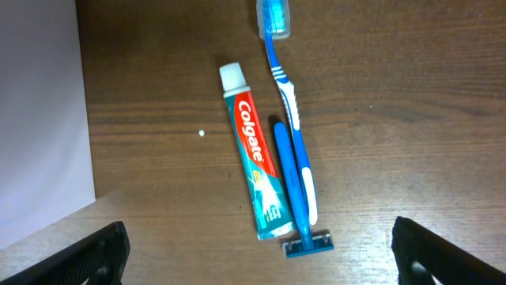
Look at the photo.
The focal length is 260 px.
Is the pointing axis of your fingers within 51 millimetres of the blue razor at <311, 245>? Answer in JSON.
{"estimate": false}

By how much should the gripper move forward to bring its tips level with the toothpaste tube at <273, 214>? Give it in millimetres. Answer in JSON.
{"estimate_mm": 94}

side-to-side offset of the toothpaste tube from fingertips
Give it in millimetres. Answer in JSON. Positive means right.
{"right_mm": 18}

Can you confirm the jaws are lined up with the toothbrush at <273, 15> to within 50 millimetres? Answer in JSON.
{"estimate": false}

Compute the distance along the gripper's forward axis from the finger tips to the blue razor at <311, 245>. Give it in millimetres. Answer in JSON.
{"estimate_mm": 88}

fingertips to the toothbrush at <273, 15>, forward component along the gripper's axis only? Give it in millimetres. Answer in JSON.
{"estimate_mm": 141}

